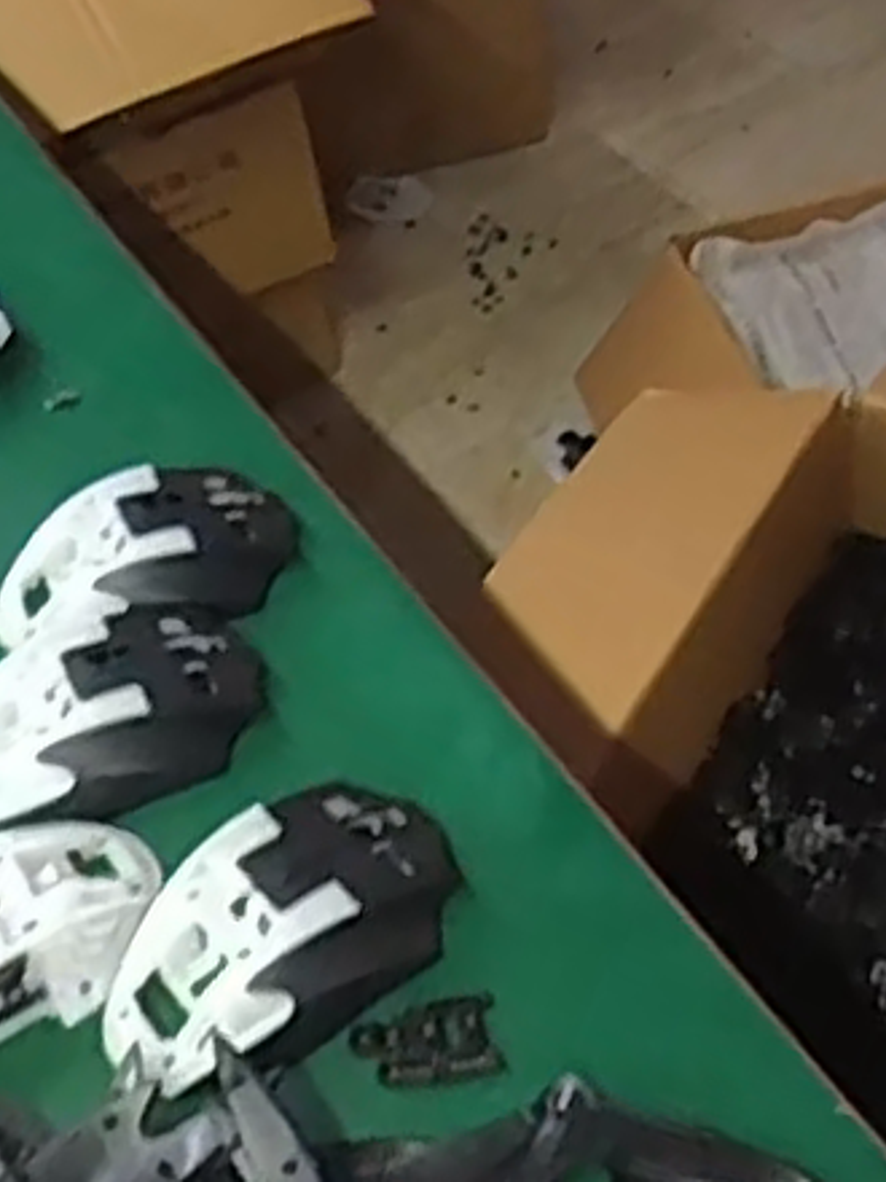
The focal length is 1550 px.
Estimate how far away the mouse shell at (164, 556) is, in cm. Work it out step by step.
Endpoints: (6, 573), (301, 535)
Real size ≈ 11.9 cm
Size in pixels = √((301 - 6)² + (573 - 535)²) = 297 px
Distance = focal length × real size / size in pixels = 1550 × 11.9 / 297 = 62.1 cm
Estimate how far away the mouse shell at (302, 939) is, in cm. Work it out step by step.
Endpoints: (109, 1064), (437, 820)
Real size ≈ 13.1 cm
Size in pixels = √((437 - 109)² + (1064 - 820)²) = 409 px
Distance = focal length × real size / size in pixels = 1550 × 13.1 / 409 = 49.6 cm
